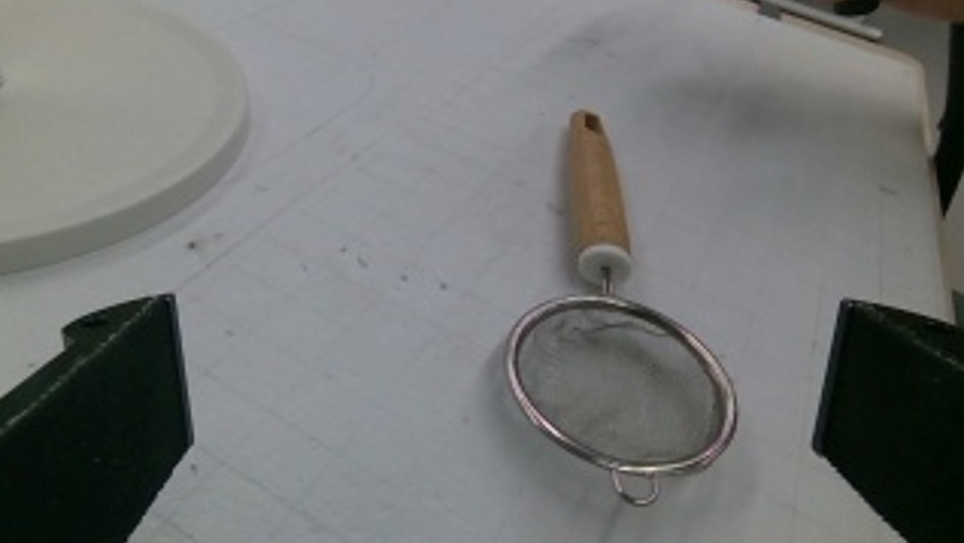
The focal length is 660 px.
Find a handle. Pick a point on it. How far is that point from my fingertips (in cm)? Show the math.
Where the fingertips would meet: pixel (496, 325), depth ≈ 11.2 cm
Handle: pixel (598, 225), depth ≈ 24.5 cm
Ahead = object depth − fingertip depth = 24.5 − 11.2 = 13.3 cm
Right of the fingertips ≈ 5.1 cm
Down from the fingertips ≈ -2.9 cm
Total distance = √(ahead² + right² + down²) = √(13.3² + 5.1² + (-2.9)²) = 14.5 cm
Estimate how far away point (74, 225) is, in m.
0.21
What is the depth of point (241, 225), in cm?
24.1
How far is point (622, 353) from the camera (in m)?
0.23
